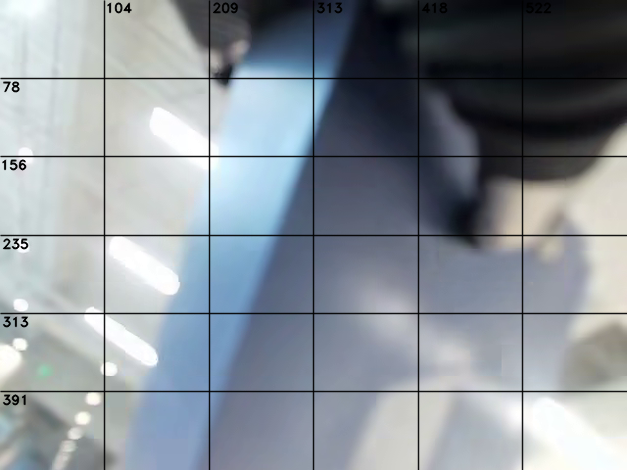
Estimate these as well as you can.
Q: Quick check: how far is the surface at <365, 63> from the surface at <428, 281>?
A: 67 mm
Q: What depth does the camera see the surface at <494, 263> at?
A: 119 mm
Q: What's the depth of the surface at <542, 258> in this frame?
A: 140 mm
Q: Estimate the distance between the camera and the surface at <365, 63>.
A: 69 mm
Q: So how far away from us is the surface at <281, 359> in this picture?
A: 79 mm
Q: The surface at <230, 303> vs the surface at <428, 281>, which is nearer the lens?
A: the surface at <230, 303>
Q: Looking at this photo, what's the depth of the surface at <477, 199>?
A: 84 mm
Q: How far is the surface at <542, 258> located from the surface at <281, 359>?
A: 129 mm
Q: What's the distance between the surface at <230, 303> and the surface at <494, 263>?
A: 100 mm
